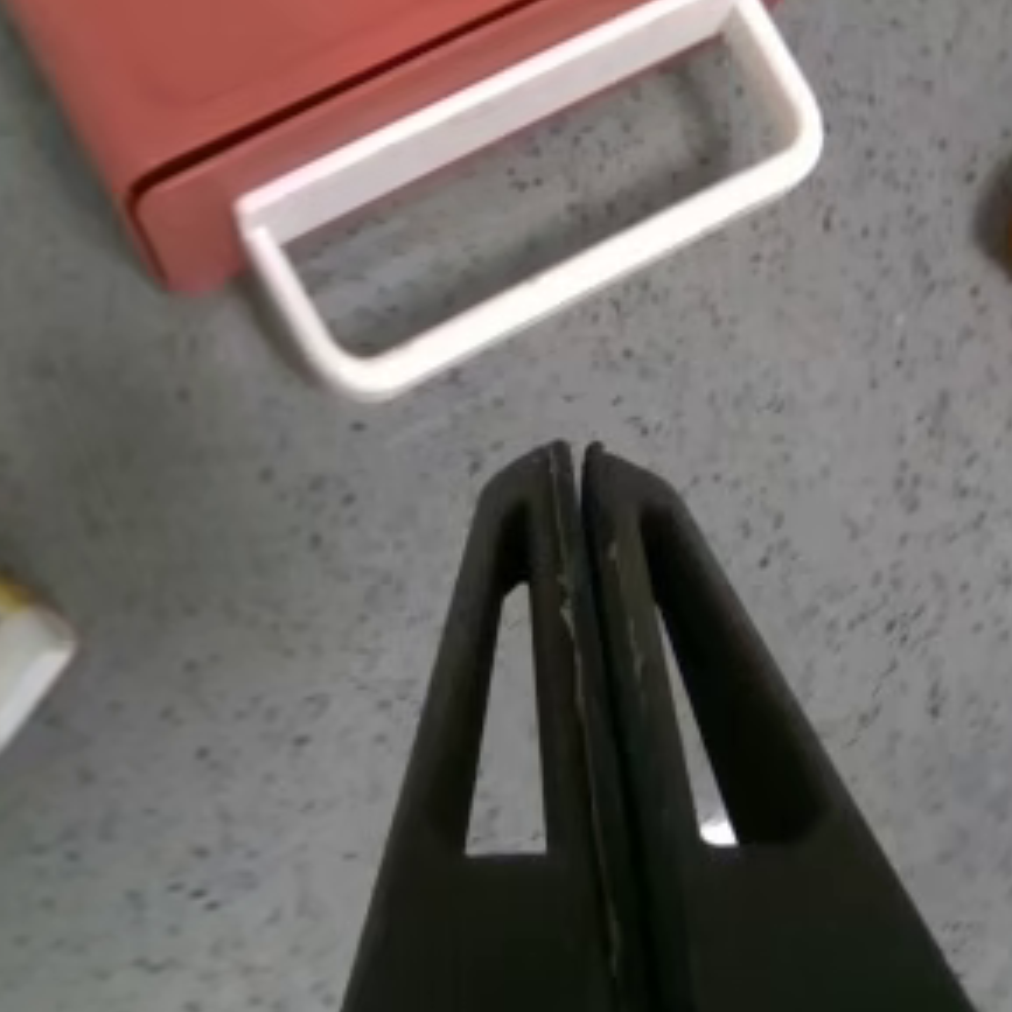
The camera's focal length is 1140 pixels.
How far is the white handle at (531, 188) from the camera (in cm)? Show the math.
True size ≈ 14.8 cm
Edge pixels: (281, 314), (788, 60)
Size in pixels = √((788 − 281)² + (314 − 60)²) = 567 px
Distance from the camera = focal length × true size / size in pixels = 1140 × 14.8 / 567 = 29.8 cm
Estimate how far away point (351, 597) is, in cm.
31.0
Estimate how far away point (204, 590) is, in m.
0.305
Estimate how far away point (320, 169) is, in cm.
26.3
